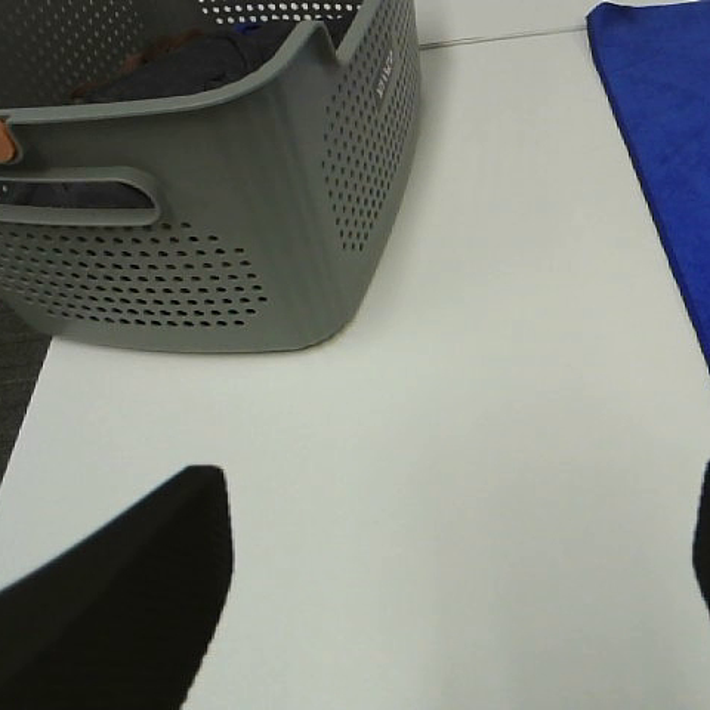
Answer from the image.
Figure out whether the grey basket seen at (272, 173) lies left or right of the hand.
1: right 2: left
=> 2
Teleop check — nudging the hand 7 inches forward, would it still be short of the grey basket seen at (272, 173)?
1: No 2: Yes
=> 2
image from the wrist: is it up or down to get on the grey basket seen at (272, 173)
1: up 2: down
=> 1
